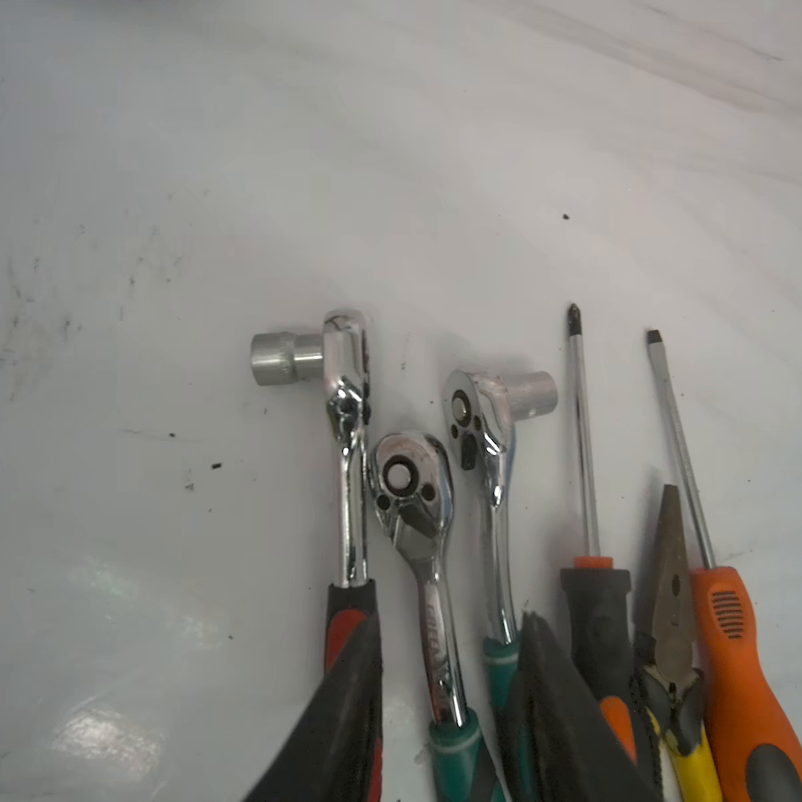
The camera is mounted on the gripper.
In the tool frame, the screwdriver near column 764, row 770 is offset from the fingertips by 111 mm to the right, 96 mm down and 23 mm forward.
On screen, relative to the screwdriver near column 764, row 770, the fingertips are higher.
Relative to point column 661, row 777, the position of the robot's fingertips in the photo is higher.
